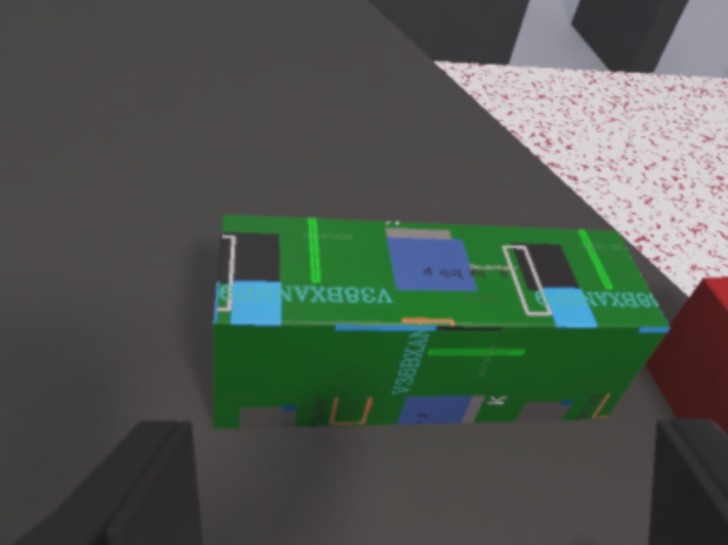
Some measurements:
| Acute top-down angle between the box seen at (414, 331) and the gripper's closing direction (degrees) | 9 |
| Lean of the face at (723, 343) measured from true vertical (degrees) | 0 |
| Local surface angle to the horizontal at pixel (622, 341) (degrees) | 90 |
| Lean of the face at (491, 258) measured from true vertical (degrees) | 90 |
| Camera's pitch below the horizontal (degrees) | 46 |
